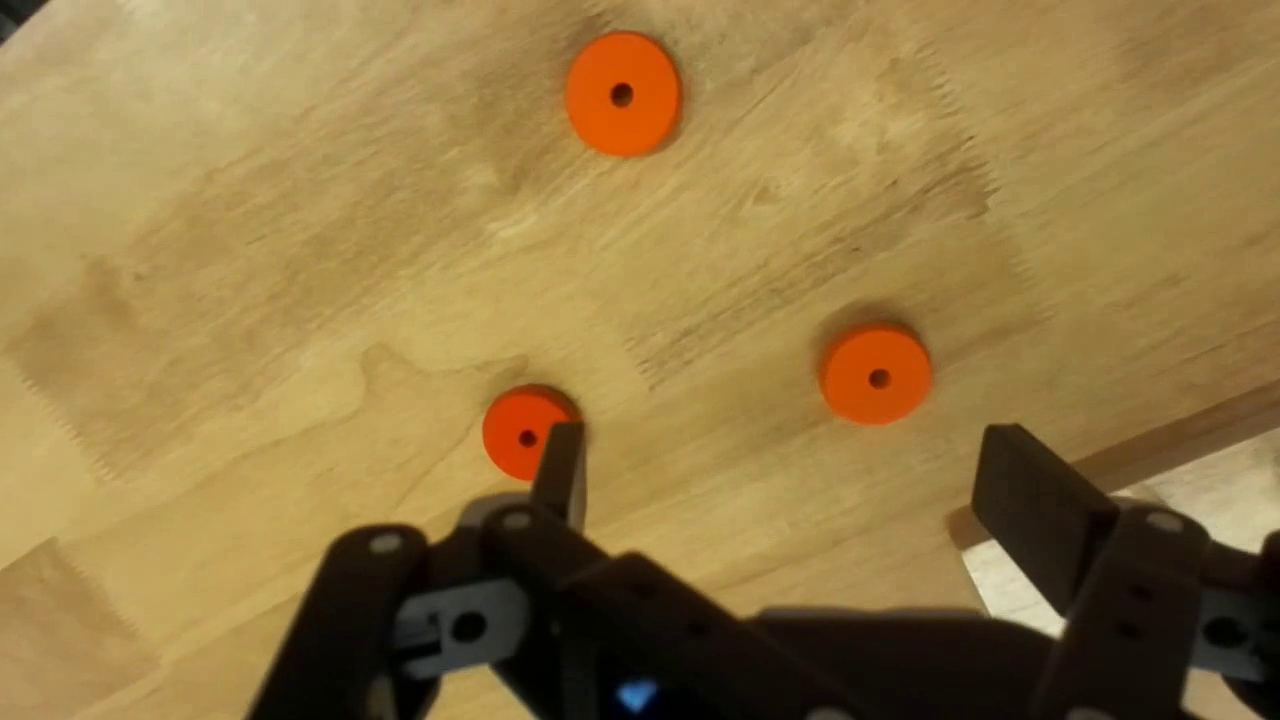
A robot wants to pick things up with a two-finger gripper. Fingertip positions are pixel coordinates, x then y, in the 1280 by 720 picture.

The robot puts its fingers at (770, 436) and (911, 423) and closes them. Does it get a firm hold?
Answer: No

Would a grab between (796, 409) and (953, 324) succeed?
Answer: Yes

